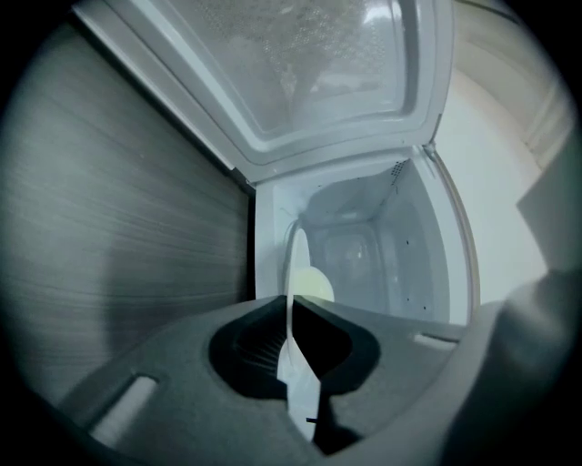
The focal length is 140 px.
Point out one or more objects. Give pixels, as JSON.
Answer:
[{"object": "plate", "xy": [296, 273]}]

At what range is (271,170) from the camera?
160mm

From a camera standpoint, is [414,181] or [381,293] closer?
[414,181]

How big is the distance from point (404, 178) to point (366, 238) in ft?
0.781

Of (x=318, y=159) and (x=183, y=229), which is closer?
(x=183, y=229)

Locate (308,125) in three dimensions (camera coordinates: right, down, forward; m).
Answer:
(0.017, -0.101, 0.112)

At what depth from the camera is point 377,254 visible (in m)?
0.322

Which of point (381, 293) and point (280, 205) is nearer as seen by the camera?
point (280, 205)

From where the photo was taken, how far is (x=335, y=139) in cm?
12.4

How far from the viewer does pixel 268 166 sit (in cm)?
15.2

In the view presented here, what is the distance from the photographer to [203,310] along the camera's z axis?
0.097 m

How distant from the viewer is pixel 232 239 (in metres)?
0.152

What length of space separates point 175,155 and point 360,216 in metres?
0.367

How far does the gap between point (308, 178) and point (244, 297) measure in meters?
0.166

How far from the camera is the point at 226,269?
0.439ft

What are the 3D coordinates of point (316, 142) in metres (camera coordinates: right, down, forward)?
(0.027, -0.092, 0.127)

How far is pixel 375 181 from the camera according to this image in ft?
0.586

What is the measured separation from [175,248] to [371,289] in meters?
0.406
